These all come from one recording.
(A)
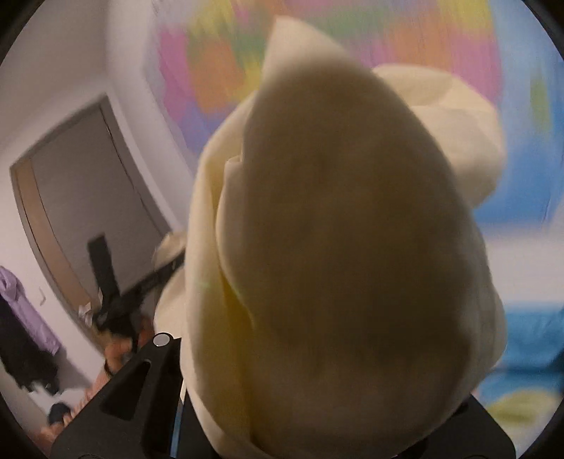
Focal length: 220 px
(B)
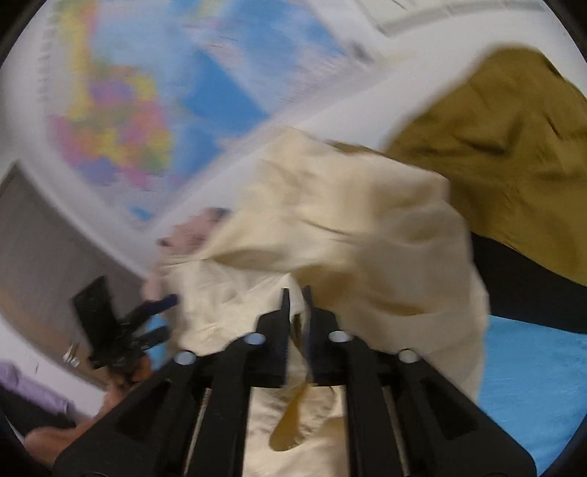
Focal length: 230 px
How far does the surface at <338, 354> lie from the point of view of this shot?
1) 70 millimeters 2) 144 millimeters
1) 70 millimeters
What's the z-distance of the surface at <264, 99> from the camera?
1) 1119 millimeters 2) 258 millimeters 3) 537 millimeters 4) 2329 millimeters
2) 258 millimeters
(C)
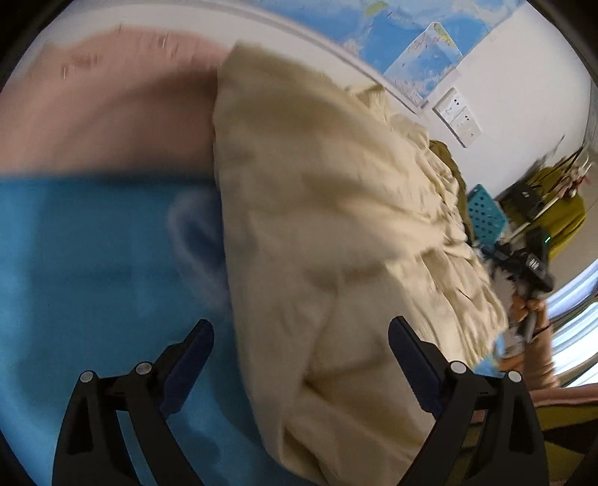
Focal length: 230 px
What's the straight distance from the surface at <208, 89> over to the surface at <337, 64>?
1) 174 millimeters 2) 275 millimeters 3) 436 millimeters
2) 275 millimeters
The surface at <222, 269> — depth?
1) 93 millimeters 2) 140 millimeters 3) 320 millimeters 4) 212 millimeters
2) 140 millimeters
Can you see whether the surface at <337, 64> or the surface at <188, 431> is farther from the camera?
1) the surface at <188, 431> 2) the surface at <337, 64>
2) the surface at <337, 64>
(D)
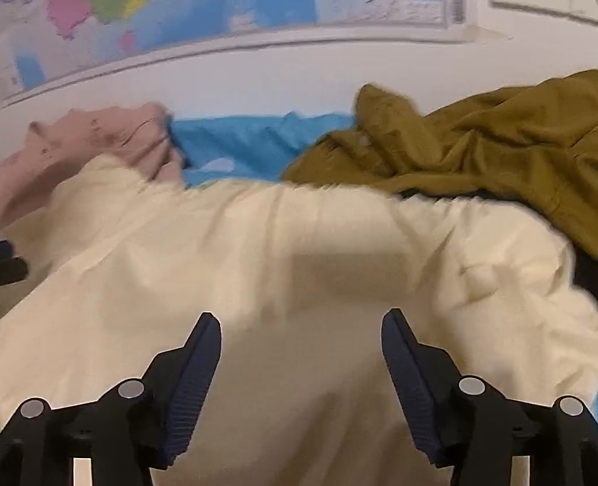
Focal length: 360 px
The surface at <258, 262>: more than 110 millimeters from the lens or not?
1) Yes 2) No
1) Yes
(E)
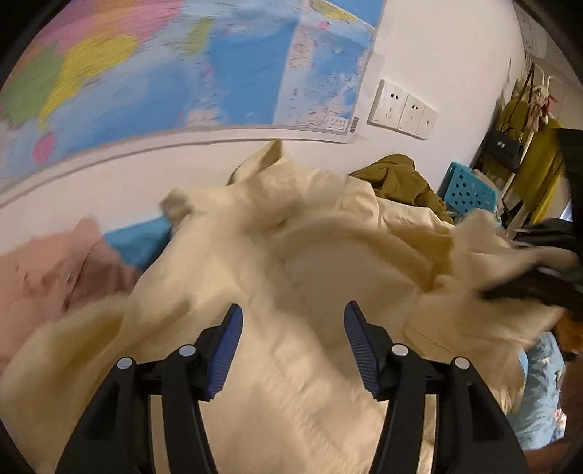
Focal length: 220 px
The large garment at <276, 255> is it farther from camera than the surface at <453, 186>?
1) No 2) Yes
1) No
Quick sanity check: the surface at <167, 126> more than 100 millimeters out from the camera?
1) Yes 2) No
1) Yes
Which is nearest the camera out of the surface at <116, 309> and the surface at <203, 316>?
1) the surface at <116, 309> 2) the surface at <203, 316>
1) the surface at <116, 309>
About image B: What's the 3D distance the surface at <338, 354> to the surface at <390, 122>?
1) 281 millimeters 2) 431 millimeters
1) 281 millimeters
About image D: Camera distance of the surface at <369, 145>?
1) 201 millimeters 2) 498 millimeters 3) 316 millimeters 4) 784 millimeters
3) 316 millimeters
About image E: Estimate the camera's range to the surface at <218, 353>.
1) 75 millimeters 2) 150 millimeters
1) 75 millimeters
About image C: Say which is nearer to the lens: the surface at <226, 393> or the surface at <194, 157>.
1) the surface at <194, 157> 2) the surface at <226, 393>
2) the surface at <226, 393>
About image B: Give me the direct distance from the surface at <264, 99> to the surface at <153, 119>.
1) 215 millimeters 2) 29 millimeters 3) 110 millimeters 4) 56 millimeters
1) 215 millimeters
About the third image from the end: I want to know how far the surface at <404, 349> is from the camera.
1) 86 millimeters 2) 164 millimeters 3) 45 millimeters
1) 86 millimeters
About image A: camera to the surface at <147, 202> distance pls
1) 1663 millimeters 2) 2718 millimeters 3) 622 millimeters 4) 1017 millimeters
4) 1017 millimeters
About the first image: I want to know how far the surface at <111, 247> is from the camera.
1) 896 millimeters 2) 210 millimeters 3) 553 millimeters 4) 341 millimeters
1) 896 millimeters
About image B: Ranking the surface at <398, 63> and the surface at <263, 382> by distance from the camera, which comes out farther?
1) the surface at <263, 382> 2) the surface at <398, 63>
2) the surface at <398, 63>
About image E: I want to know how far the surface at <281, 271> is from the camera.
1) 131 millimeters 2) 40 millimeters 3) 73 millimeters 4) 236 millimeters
4) 236 millimeters
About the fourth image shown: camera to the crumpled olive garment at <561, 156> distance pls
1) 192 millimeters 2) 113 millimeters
1) 192 millimeters
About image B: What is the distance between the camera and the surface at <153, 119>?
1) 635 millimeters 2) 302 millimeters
2) 302 millimeters
